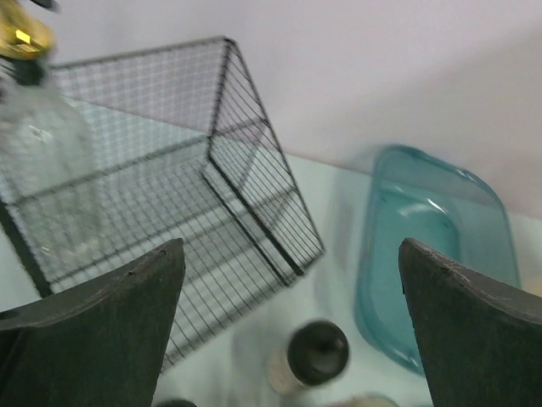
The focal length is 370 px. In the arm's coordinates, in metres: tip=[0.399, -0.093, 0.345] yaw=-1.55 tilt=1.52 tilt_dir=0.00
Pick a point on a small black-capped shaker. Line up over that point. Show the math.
Small black-capped shaker: pixel (308, 362)
Where the gripper would land: (201, 393)
Offset right in the image: about 0.091 m
Offset up in the image: about 0.017 m
Image right, in the arm's axes = (cos(yaw), sin(yaw)) = (cos(-1.55), sin(-1.55)) = (0.021, -1.000)
Image up, in the arm's axes = (-sin(yaw), cos(yaw)) = (1.000, 0.021)
Move = offset right * image right + offset up * image up = 0.091 * (0.021, -1.000) + 0.017 * (1.000, 0.021) = (0.019, -0.091) m
Target = tip + move = (0.399, -0.093) + (0.019, -0.091) = (0.418, -0.184) m
Length of the move = sqrt(0.019^2 + (-0.091)^2) = 0.093 m
Lined up before the move (within 0.02 m)? 0.093 >= 0.02, so no
